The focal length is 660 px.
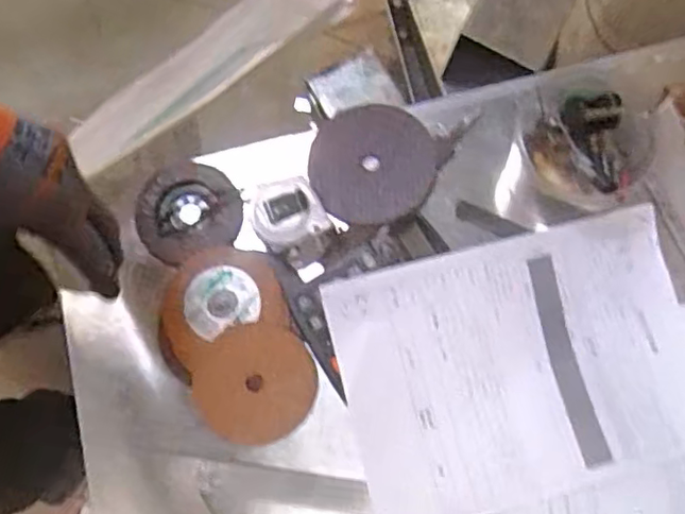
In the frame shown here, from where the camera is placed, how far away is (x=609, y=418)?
1.774 ft

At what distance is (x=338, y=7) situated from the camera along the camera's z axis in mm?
742

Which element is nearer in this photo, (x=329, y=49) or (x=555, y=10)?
(x=555, y=10)

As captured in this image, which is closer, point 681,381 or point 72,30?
point 681,381

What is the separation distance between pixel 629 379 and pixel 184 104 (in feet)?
1.61

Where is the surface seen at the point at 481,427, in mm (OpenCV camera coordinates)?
(115, 141, 544)

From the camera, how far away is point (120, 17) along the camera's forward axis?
1429 millimetres

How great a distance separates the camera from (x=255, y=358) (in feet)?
1.92

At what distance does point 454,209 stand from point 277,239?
0.16 meters

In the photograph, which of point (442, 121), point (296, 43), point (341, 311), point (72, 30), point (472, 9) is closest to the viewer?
point (341, 311)

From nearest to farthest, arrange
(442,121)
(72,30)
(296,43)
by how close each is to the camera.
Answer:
(442,121) → (296,43) → (72,30)

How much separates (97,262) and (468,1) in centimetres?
83.9

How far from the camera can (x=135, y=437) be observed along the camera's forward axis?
0.59 m

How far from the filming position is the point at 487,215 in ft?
1.97

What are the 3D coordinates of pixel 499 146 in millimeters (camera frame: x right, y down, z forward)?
(146, -103, 610)

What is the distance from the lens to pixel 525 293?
1.778 ft

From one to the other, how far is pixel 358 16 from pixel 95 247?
971mm

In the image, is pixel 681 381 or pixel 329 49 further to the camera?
pixel 329 49

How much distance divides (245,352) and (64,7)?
1.18 meters

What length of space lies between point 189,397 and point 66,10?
117.7cm

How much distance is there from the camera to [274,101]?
1320mm

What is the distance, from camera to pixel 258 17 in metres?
0.75

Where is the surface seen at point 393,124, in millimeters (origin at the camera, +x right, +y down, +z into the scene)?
(49, -126, 631)
